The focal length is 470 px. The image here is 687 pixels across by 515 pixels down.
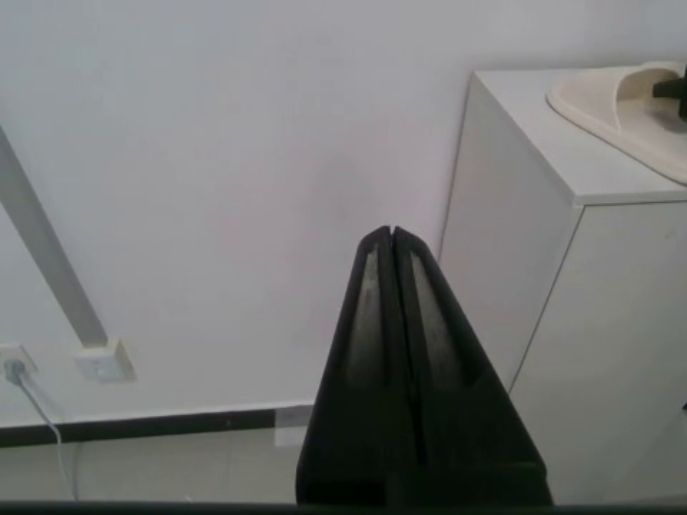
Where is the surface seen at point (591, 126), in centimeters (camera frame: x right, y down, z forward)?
(20.9, -11.0, 39.1)

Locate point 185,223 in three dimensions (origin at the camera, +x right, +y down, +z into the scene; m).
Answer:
(-0.205, -0.044, 0.619)

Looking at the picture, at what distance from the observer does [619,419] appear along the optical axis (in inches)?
22.02

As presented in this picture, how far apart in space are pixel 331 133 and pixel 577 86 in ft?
0.86

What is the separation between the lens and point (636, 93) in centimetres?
42.2

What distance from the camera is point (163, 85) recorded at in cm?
50.1

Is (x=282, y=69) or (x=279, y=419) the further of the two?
(x=279, y=419)

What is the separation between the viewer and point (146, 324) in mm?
738

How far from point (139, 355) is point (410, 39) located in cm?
63.8

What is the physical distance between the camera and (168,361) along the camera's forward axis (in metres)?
0.80

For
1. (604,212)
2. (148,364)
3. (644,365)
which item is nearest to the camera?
(604,212)

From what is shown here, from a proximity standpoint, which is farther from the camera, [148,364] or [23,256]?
[148,364]

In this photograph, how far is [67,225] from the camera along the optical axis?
0.60m

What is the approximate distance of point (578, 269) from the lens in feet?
1.17

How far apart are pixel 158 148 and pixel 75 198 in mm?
130

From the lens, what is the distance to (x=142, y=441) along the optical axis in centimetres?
93.7

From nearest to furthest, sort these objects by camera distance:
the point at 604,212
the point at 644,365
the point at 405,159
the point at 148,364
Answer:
the point at 604,212 → the point at 644,365 → the point at 405,159 → the point at 148,364

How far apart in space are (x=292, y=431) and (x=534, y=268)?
70.4cm

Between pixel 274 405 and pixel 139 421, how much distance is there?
25.8cm

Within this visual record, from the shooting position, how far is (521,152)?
0.40 m

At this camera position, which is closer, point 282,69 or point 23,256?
point 282,69

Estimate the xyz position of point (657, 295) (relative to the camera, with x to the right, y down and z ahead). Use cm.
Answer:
(26.7, 3.2, 39.1)

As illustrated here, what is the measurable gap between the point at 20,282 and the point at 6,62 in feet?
1.03
